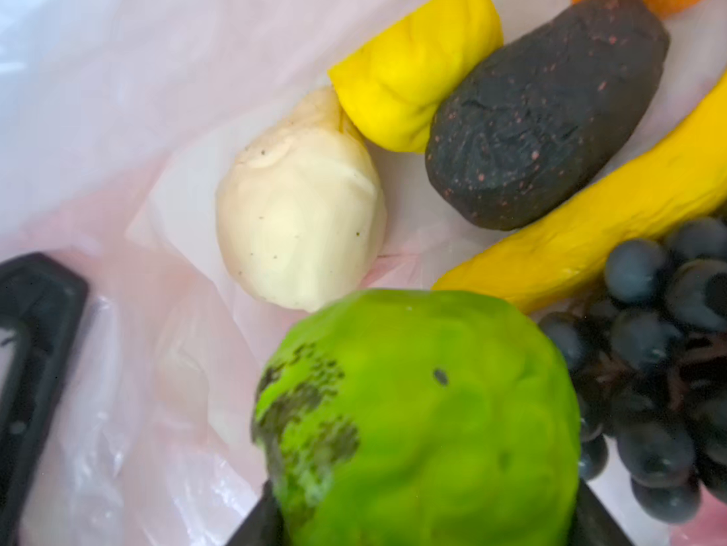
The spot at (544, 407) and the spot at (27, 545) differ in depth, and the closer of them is the spot at (544, 407).
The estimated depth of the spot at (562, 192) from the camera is 13.4 centimeters.
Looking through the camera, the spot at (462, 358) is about 7.9 centimeters away.
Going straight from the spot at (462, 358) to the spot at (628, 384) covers 7.6 centimeters.
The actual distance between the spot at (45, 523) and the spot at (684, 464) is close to 15.2 centimeters.
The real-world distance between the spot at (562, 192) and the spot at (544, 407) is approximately 7.9 centimeters.
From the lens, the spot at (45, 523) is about 11.6 centimeters away.
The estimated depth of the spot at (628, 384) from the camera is 12.3 centimeters.
